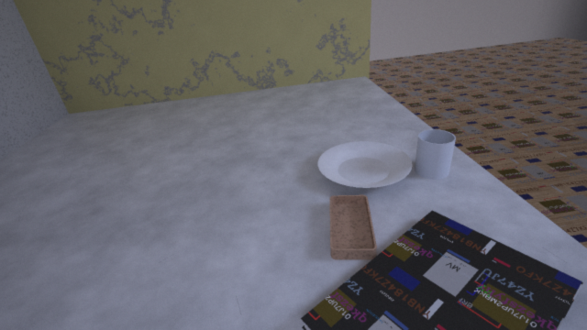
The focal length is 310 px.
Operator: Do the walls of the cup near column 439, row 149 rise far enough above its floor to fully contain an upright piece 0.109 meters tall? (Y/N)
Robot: N
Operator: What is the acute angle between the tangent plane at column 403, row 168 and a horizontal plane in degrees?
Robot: 25 deg
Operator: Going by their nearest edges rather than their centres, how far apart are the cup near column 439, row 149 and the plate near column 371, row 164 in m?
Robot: 0.007 meters
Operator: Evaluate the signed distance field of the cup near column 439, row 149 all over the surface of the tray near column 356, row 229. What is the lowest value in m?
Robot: 0.110 meters
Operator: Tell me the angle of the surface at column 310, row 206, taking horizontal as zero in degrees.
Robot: 0 deg
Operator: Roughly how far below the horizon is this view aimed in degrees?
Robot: 30 deg
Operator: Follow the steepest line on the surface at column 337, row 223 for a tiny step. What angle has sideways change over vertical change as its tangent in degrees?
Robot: 90 deg
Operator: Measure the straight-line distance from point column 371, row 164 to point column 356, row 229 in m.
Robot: 0.155 meters
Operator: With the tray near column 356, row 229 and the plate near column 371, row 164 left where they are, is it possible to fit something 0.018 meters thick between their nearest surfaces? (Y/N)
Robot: N
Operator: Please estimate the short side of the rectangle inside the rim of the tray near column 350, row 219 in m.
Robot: 0.046 meters
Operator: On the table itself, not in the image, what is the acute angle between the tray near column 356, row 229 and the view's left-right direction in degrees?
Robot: 85 deg
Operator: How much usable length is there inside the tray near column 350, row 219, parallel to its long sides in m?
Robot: 0.095 meters
